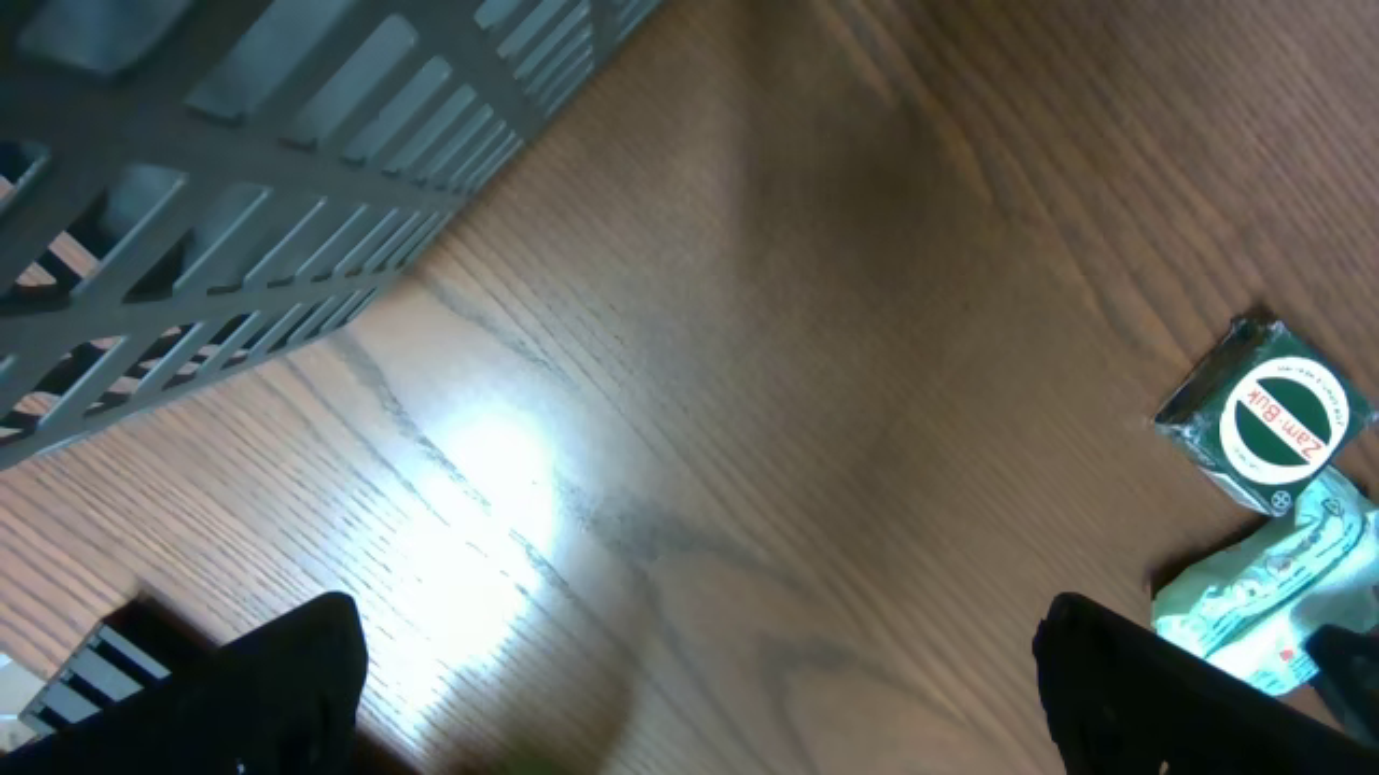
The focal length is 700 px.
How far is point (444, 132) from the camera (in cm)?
17.8
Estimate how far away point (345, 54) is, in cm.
11.0
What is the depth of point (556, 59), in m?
0.199
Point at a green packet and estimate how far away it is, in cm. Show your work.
Pixel: (1261, 416)
Opposite edges: (1209, 474), (1316, 354)
Size in pixels = sqrt((1316 - 1209)**2 + (474 - 354)**2) = 161 px
Real size ~ 6.6 cm
Depth = focal length * real size / size in pixels = 700 * 6.6 / 161 = 28.7 cm
